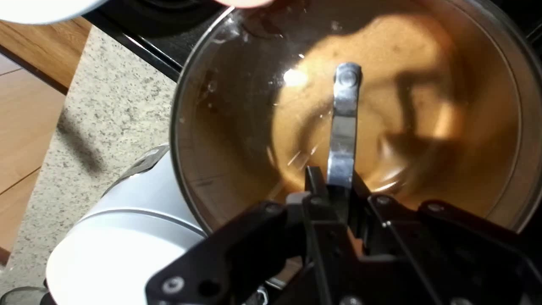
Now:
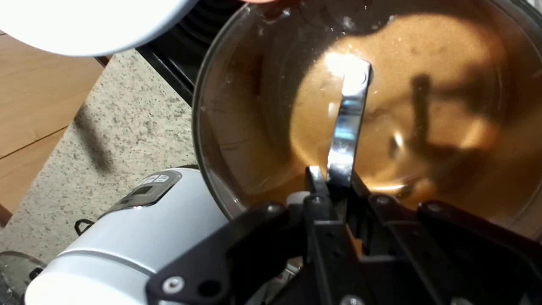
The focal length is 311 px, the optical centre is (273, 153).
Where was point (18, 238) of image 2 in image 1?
[22, 270]
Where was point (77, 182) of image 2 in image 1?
[72, 192]
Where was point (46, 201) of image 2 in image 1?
[44, 221]
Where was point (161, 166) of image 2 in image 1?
[150, 150]
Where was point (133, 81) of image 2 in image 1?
[107, 72]
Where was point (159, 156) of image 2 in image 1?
[146, 141]
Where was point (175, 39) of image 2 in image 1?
[137, 14]
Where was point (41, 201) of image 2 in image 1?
[39, 223]
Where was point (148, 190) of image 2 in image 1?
[142, 162]
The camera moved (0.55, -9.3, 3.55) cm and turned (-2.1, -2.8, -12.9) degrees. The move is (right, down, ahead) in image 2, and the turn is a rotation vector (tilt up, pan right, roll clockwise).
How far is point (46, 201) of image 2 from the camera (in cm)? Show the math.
Match in image 1: (44, 221)
Lens distortion: small
Without the rotation = (44, 221) rotated by (2.1, 2.8, 12.9) degrees = (60, 158)
Parallax in y = 158 - 201 = -43 px
Pixels from centre = 158 - 153 = 5 px
Depth = (focal length · move down - pixels from centre · move ahead) / parallax = (311 · (-9.3) - 5 · 3.55) / (-43) = (-2892.3 - 17.75) / (-43) = -2910.05 / (-43) = 67.7 cm
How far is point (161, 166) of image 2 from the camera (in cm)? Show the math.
Match in image 1: (150, 150)
Lens distortion: small
Without the rotation = (150, 150) rotated by (2.1, 2.8, 12.9) degrees = (172, 114)
Parallax in y = 114 - 166 = -52 px
Pixels from centre = 114 - 153 = -39 px
Depth = (focal length · move down - pixels from centre · move ahead) / parallax = (311 · (-9.3) - (-39) · 3.55) / (-52) = (-2892.3 - (-138.45)) / (-52) = -2753.85 / (-52) = 53.0 cm
